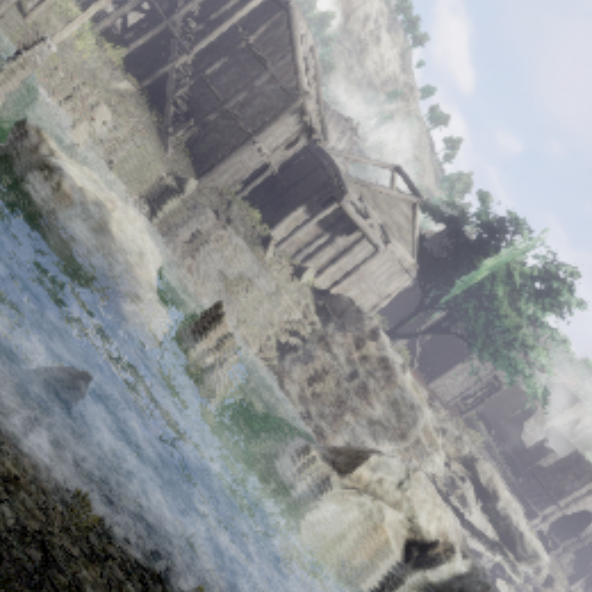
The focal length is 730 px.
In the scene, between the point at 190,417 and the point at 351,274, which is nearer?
the point at 190,417

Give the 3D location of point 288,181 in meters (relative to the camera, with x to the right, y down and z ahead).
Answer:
(-0.61, -7.46, 47.22)

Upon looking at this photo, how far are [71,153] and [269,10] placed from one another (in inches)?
702

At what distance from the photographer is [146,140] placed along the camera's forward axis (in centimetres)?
3349

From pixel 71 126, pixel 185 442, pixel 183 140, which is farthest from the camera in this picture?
pixel 183 140

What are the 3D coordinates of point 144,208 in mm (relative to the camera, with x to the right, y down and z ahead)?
(-5995, -3493, 28402)

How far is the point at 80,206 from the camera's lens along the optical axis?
17051 mm

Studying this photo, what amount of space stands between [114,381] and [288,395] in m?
16.7

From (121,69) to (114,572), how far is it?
31.3 metres

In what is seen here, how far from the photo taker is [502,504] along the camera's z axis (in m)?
49.1

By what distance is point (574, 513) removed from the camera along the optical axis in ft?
222

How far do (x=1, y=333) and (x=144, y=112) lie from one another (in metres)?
25.3

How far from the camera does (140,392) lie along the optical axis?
16704 millimetres

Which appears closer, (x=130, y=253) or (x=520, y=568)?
(x=130, y=253)

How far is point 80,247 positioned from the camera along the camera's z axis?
662 inches

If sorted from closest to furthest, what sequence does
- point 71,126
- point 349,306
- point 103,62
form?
point 71,126 < point 103,62 < point 349,306

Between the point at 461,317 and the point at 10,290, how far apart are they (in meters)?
43.3

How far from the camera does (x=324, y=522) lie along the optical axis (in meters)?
20.9

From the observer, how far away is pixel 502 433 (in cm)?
8180

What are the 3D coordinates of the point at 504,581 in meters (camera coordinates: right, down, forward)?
(10.39, 14.78, 45.16)

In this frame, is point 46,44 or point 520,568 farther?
point 520,568

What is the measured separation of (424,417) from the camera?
4544 cm

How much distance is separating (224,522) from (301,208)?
1192 inches
